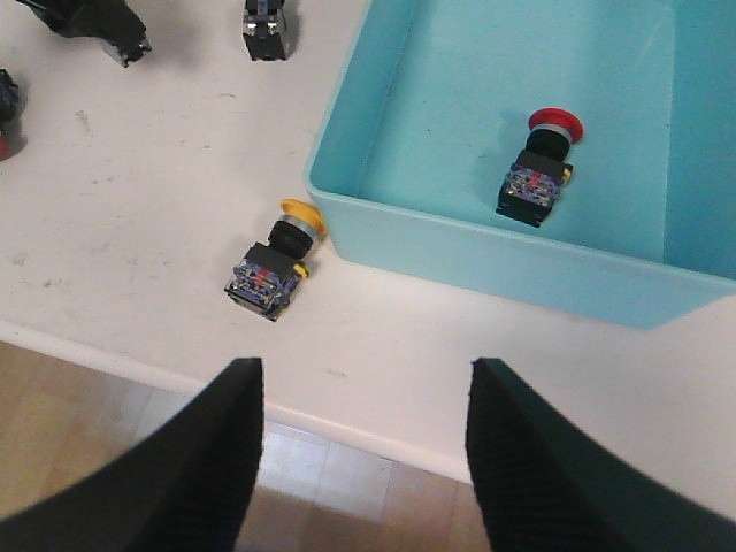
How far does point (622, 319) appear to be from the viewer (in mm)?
369

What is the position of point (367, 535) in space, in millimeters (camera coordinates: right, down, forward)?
(6, 516, 1079)

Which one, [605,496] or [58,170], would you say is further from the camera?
[58,170]

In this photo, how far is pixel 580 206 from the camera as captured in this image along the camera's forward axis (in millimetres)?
418

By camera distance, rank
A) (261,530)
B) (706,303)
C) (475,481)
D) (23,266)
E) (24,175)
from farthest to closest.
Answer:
(261,530), (24,175), (23,266), (706,303), (475,481)

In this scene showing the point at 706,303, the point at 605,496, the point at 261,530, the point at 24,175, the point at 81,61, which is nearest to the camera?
the point at 605,496

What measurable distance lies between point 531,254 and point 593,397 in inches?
4.70

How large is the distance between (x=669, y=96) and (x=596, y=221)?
0.135 metres

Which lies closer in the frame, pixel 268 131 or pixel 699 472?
pixel 699 472

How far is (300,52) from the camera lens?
1.586 ft

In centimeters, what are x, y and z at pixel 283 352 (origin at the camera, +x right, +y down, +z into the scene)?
(-5.4, 6.0, 37.7)

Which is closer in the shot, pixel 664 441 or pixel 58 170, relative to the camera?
pixel 664 441

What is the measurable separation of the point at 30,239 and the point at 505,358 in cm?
34.7

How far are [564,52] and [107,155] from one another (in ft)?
1.243

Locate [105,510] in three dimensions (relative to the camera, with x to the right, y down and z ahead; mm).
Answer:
(-29, 27, 63)

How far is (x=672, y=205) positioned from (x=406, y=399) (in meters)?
0.234

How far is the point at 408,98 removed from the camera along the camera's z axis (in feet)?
1.501

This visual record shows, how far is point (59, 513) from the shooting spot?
6.3 centimetres

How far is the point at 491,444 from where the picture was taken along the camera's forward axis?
100mm

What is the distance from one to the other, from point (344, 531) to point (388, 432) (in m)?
0.830

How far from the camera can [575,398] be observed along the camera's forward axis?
1.194ft

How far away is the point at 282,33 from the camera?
0.462 meters

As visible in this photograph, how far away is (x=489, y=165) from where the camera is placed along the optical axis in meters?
0.432
